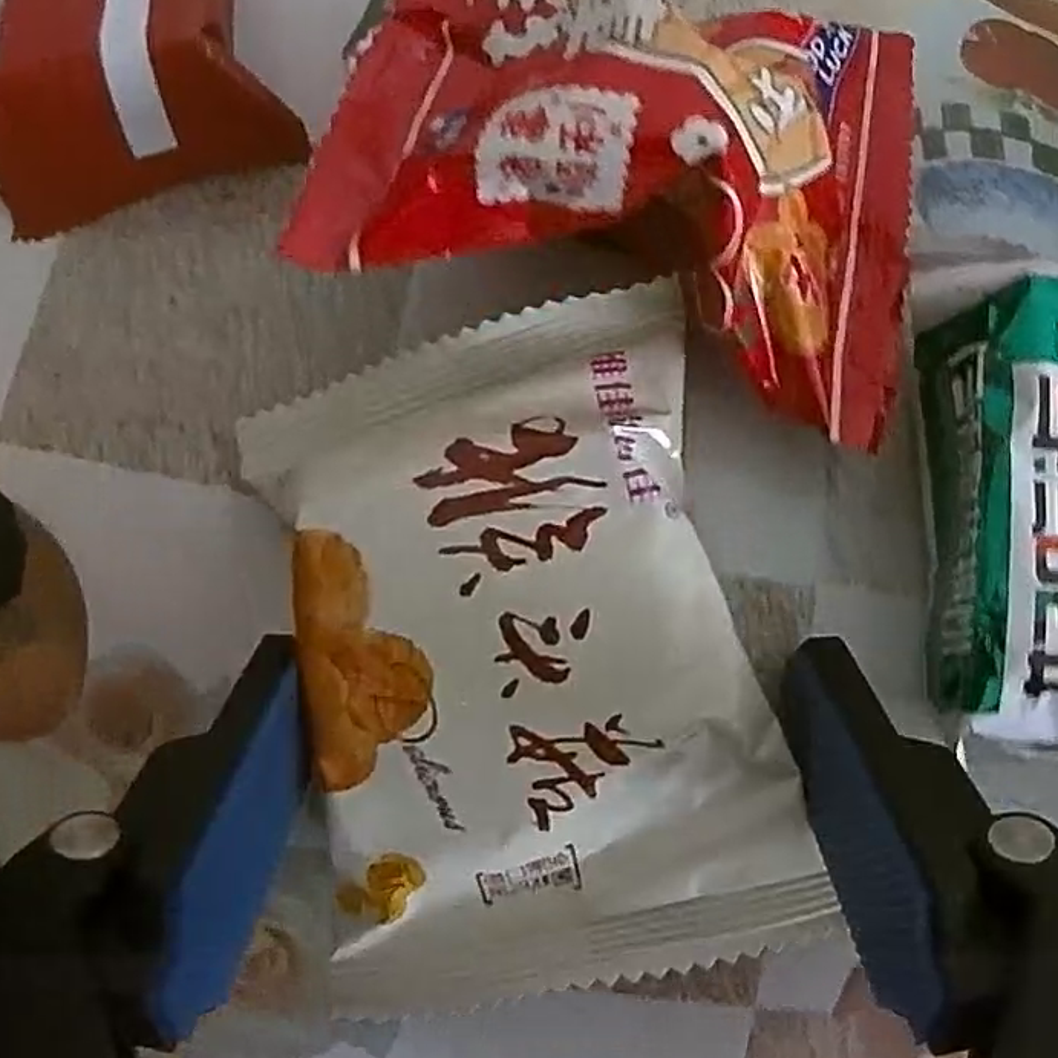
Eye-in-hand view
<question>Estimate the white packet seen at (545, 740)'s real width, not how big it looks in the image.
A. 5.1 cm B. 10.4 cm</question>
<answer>A. 5.1 cm</answer>
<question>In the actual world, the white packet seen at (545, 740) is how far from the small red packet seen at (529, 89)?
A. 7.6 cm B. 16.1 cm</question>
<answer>A. 7.6 cm</answer>
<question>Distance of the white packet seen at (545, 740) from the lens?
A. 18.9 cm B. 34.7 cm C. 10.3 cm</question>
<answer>C. 10.3 cm</answer>
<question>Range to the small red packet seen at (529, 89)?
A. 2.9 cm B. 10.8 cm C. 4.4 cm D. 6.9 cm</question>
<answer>B. 10.8 cm</answer>
